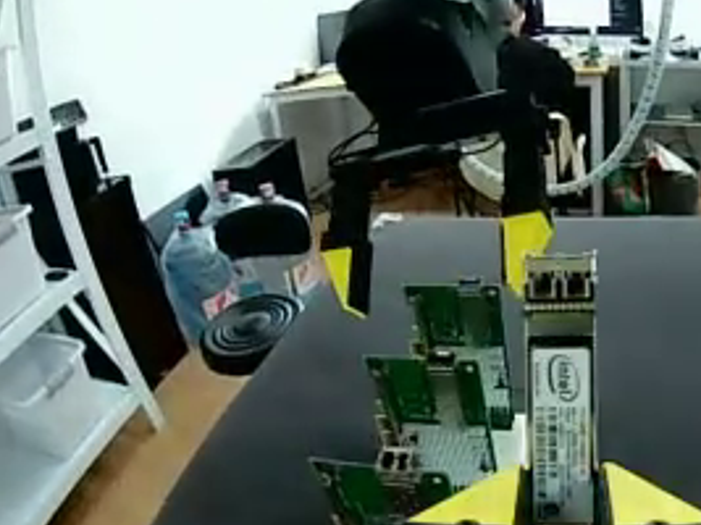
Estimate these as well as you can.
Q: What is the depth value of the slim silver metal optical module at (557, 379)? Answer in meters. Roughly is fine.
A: 0.10 m
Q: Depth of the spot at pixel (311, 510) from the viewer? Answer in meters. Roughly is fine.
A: 0.40 m
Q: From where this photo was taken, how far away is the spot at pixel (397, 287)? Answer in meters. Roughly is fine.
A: 0.67 m
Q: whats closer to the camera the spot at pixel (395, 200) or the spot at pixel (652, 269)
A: the spot at pixel (652, 269)
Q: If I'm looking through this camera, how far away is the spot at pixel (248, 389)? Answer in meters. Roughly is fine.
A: 0.55 m
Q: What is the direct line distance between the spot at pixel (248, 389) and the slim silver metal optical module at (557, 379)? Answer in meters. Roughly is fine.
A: 0.49 m
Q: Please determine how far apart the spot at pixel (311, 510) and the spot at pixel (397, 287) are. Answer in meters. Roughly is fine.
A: 0.33 m
